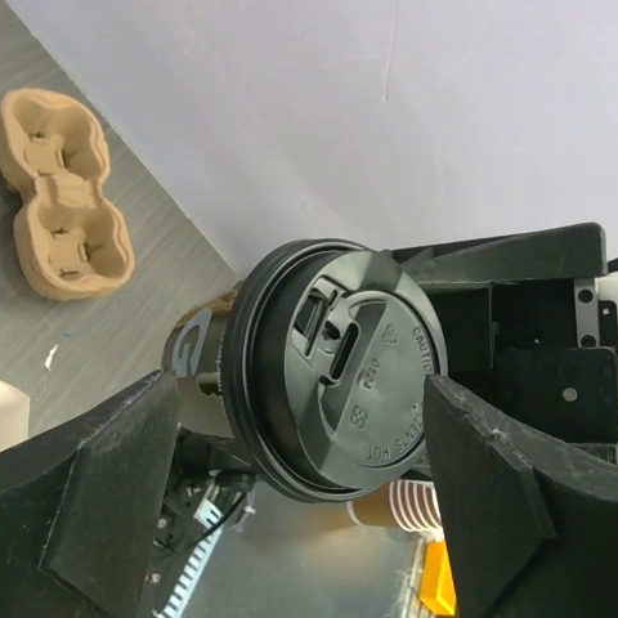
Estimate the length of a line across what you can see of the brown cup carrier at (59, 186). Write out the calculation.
Real size ≈ 22.1 cm
Edges: (37, 89), (86, 298)
Size in the image = √((86 - 37)² + (298 - 89)²) = 215 px
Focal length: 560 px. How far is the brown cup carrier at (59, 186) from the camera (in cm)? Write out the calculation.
Depth = focal length × real size / size in the image = 560 × 22.1 / 215 = 57.6 cm
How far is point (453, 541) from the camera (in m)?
0.113
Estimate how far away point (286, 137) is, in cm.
69.4
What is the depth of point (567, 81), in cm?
55.4
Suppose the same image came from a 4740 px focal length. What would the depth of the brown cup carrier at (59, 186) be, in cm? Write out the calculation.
Depth = focal length × real size / size in the image = 4740 × 22.1 / 215 = 487.2 cm
